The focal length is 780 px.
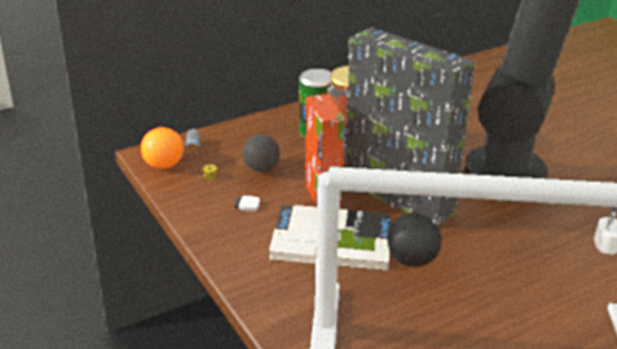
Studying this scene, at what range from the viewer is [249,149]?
4.411 feet

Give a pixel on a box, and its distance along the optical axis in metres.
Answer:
(323,141), 1.210 metres

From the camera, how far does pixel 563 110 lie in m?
1.587

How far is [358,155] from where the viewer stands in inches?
51.29

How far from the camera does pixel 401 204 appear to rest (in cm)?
128.3

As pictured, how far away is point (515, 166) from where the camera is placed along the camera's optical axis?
4.297ft

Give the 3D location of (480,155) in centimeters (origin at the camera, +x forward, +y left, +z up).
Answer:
(137.2, -29.7, 3.5)

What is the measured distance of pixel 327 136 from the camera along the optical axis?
120.8 cm

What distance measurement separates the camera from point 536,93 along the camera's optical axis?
47.75 inches

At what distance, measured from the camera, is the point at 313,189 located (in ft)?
4.261

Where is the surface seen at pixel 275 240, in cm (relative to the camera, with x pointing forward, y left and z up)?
(119.4, 5.1, -9.9)

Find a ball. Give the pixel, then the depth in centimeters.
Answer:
(414, 240), 93.7 centimeters
